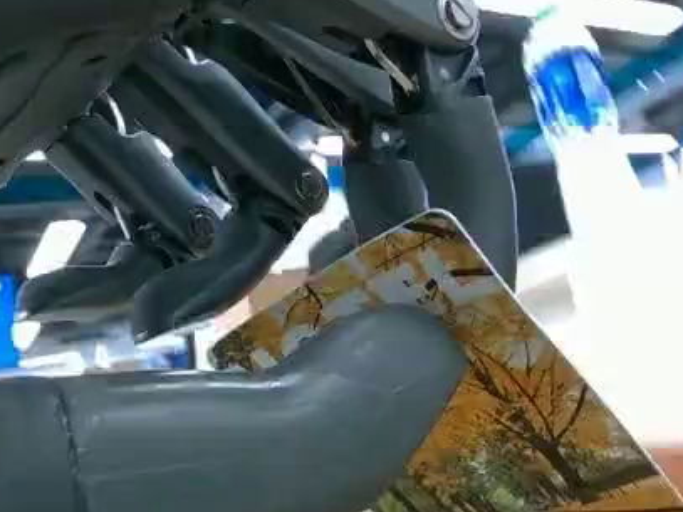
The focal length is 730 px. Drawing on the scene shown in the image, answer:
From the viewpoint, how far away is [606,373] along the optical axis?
1.556 ft

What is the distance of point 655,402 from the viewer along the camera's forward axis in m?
0.49

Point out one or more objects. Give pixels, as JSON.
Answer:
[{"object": "card", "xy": [527, 472]}]

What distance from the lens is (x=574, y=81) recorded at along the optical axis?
22.86 inches

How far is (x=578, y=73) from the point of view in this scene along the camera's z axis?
58.0 centimetres

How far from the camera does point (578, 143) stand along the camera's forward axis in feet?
1.91
